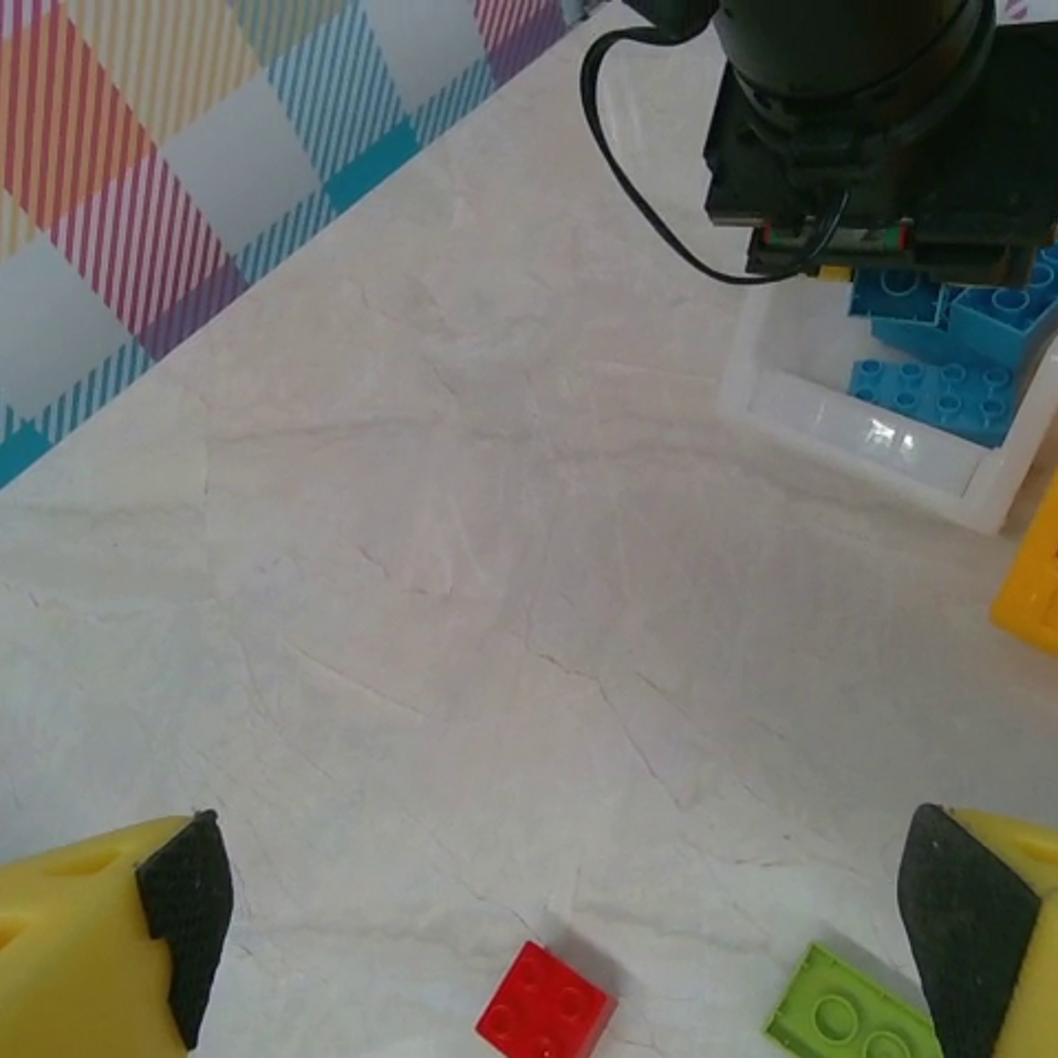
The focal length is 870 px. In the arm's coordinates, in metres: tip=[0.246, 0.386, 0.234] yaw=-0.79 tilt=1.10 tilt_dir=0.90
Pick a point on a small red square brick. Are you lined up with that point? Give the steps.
Small red square brick: pixel (545, 999)
Where the gripper would land if lowered vertically: (725, 1052)
Error right in the image: about -0.053 m
Error up in the image: about 0.015 m
Image right, in the arm's axes = (cos(yaw), sin(yaw)) = (cos(-0.79), sin(-0.79)) = (0.704, -0.710)
Image up, in the arm's axes = (-sin(yaw), cos(yaw)) = (0.710, 0.704)
Move = error right * image right + error up * image up = -0.053 * (0.704, -0.710) + 0.015 * (0.710, 0.704) = (-0.027, 0.048) m
New position = tip + move = (0.246, 0.386) + (-0.027, 0.048) = (0.219, 0.434) m
Length of the move = sqrt((-0.027)^2 + 0.048^2) = 0.055 m
Lined up (within 0.02 m)? 0.055 >= 0.02, so no
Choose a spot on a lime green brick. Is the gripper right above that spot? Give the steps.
Lime green brick: pixel (847, 1012)
Where the gripper would land if lowered vertically: (725, 1052)
Error right in the image: about 0.037 m
Error up in the image: about 0.008 m
Image right, in the arm's axes = (cos(yaw), sin(yaw)) = (cos(-0.79), sin(-0.79)) = (0.704, -0.710)
Image up, in the arm's axes = (-sin(yaw), cos(yaw)) = (0.710, 0.704)
Move = error right * image right + error up * image up = 0.037 * (0.704, -0.710) + 0.008 * (0.710, 0.704) = (0.032, -0.021) m
New position = tip + move = (0.246, 0.386) + (0.032, -0.021) = (0.278, 0.365) m
Length of the move = sqrt(0.032^2 + (-0.021)^2) = 0.038 m
Lined up (within 0.02 m)? 0.038 >= 0.02, so no
